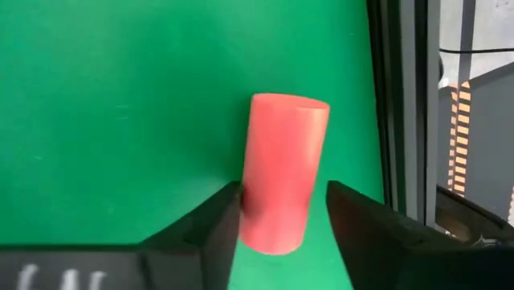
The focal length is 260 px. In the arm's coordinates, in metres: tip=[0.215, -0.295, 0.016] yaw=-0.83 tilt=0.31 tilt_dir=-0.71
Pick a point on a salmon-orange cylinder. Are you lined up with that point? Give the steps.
Salmon-orange cylinder: pixel (281, 171)
Going straight down, the gripper lands at: (284, 191)
Offset right in the picture: about -0.007 m
Offset up in the picture: about 0.015 m
Picture right, in the arm's axes = (cos(yaw), sin(yaw)) = (cos(-0.83), sin(-0.83)) = (0.675, -0.738)
Picture up, in the arm's axes = (-sin(yaw), cos(yaw)) = (0.738, 0.675)
Move = offset right * picture right + offset up * picture up = -0.007 * (0.675, -0.738) + 0.015 * (0.738, 0.675) = (0.006, 0.015) m
Target = tip + move = (0.215, -0.295) + (0.006, 0.015) = (0.221, -0.280) m
Length of the move = sqrt(0.006^2 + 0.015^2) = 0.016 m
Lined up (within 0.02 m)? 0.016 < 0.02, so yes
